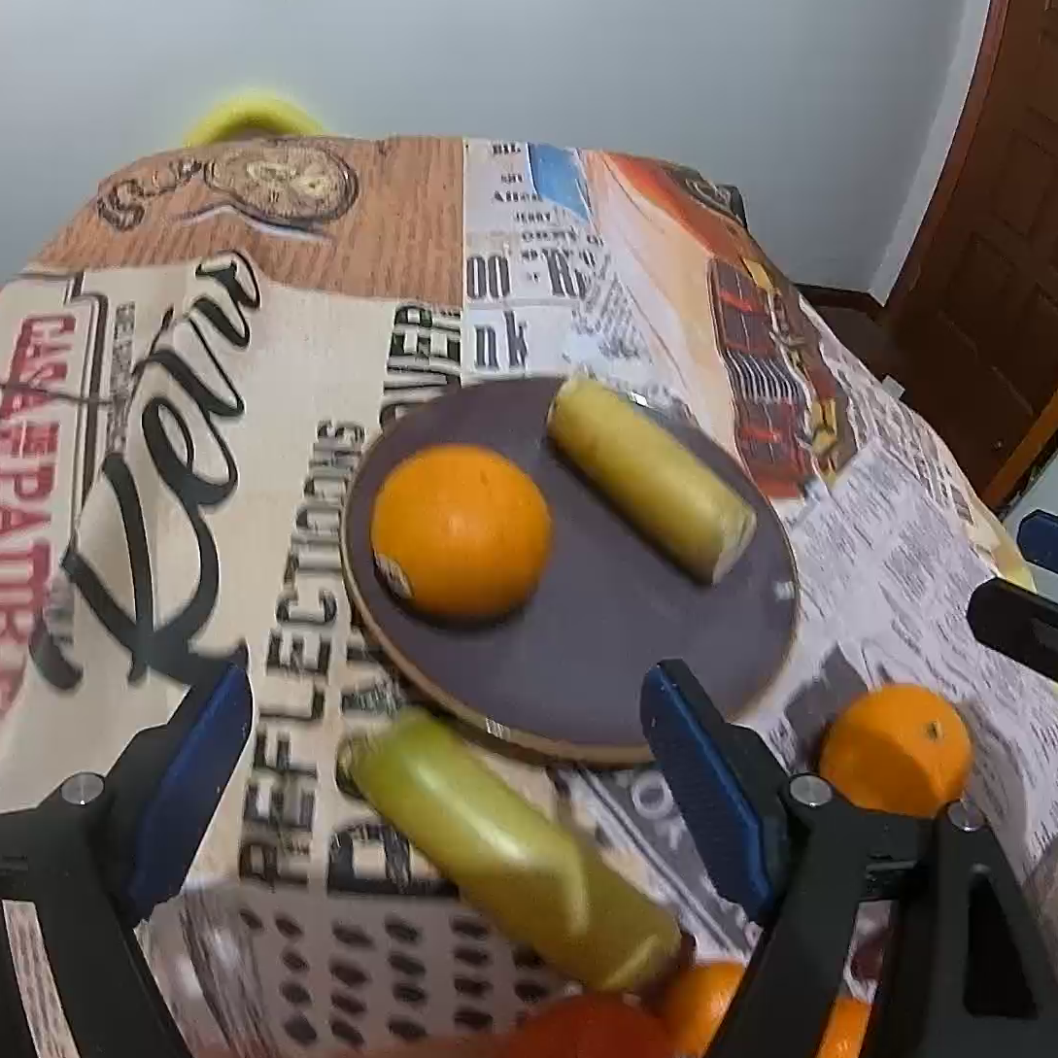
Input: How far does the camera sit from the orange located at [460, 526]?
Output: 19.2 centimeters
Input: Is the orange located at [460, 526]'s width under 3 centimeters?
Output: no
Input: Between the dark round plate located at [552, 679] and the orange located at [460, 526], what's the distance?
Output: 6.5 centimeters
